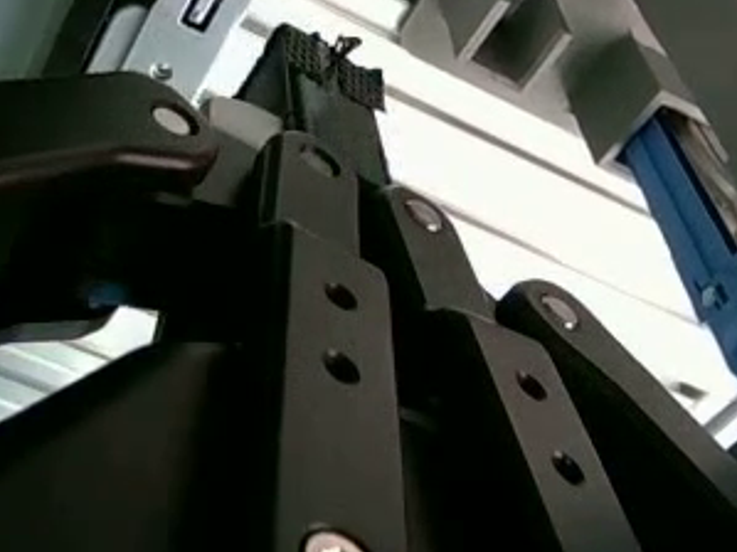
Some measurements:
Where along the depth axis is point (x=686, y=11), counting from the camera? Round it.
approximately 32 cm
Where along the depth axis is point (x=592, y=181), counting from the camera? Round it.
approximately 43 cm
Where along the depth axis is point (x=481, y=82), counting from the camera? Round it.
approximately 39 cm
Where along the depth axis is point (x=94, y=48), counting from the camera? Round it.
approximately 19 cm
Where along the depth axis is point (x=373, y=319), counting from the camera? Round it.
approximately 10 cm
Where along the depth axis is point (x=272, y=55), counting from the camera? Round it.
approximately 16 cm
